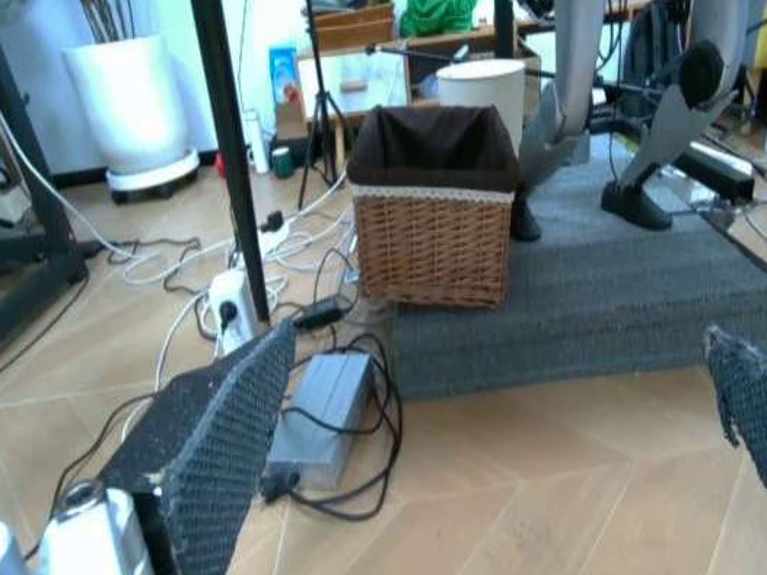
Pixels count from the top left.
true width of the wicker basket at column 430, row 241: 29.4 centimetres
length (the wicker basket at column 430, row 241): 45.0 centimetres
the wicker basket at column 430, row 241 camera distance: 91.7 centimetres
